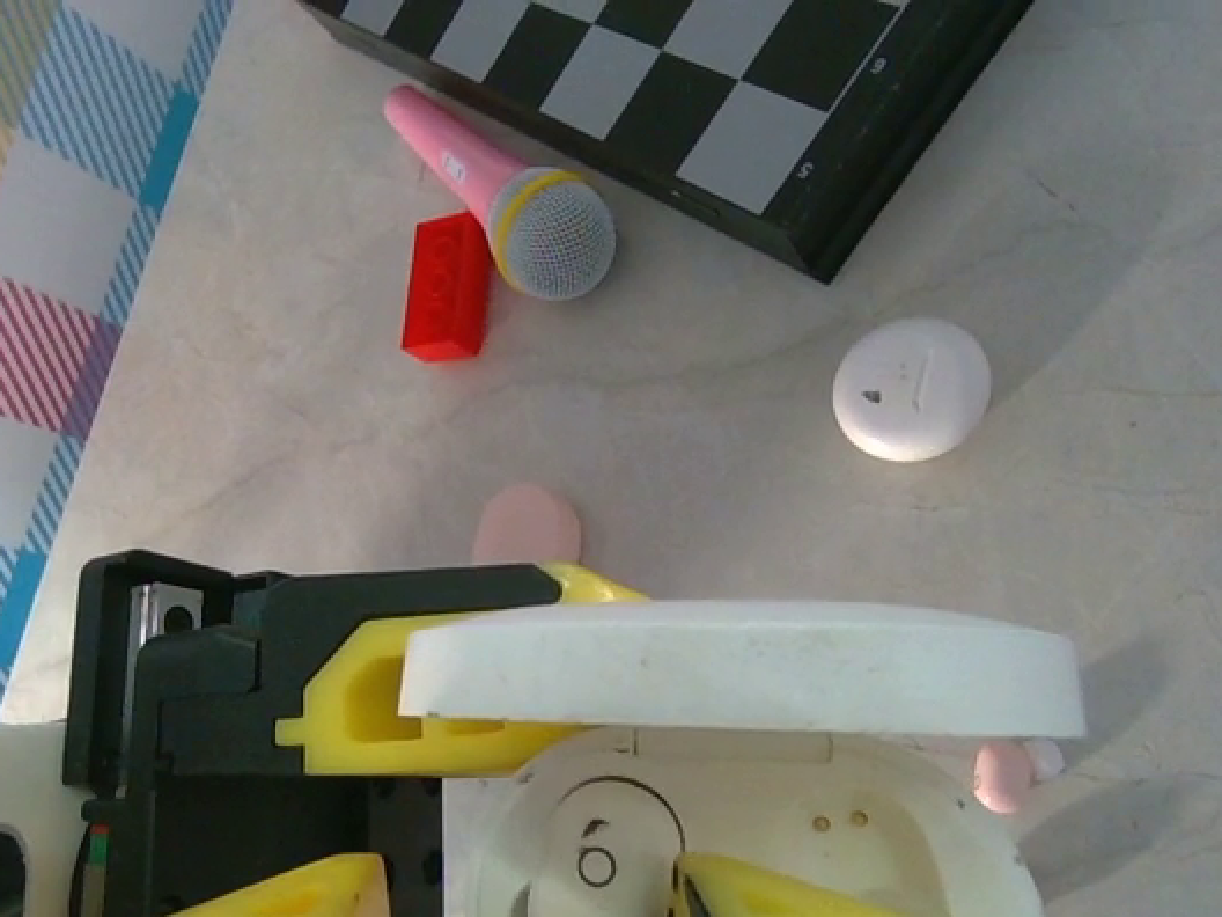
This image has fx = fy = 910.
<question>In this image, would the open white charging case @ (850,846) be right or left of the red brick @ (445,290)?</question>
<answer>right</answer>
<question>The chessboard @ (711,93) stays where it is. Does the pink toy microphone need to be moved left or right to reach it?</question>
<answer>right</answer>
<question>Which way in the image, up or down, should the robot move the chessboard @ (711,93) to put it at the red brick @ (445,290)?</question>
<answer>down</answer>
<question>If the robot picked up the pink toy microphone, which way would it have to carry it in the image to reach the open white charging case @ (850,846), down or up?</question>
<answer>down</answer>
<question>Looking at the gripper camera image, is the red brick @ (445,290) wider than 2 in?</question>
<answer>no</answer>
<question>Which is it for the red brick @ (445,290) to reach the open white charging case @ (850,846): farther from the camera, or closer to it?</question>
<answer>closer</answer>
